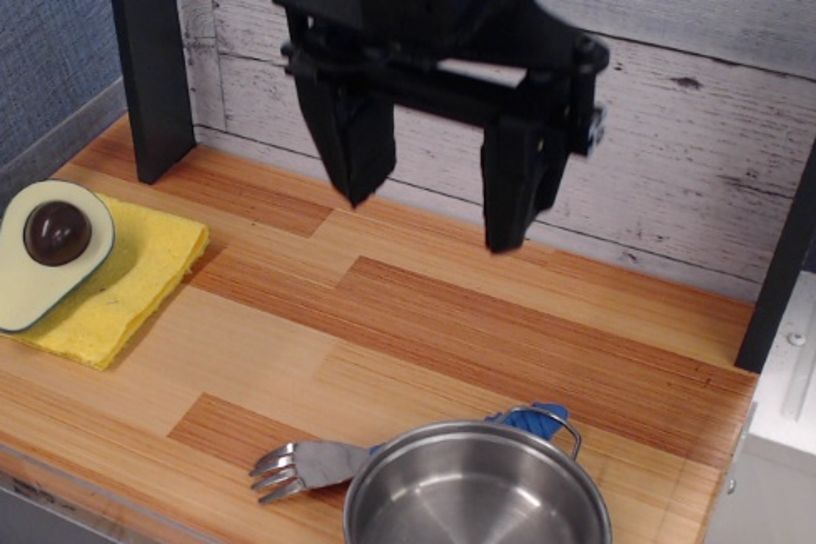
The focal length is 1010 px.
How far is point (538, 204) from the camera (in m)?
0.31
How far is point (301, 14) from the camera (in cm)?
28.7
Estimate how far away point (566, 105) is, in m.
0.27
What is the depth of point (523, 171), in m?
0.27
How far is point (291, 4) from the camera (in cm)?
28.8
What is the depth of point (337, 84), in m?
0.29
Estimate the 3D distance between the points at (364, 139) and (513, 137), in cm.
6.6
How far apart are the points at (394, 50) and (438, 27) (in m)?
0.01
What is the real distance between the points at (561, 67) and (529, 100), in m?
0.02
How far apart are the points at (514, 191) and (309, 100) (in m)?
0.07
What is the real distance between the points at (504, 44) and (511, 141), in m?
0.02
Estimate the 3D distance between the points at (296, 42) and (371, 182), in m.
0.05
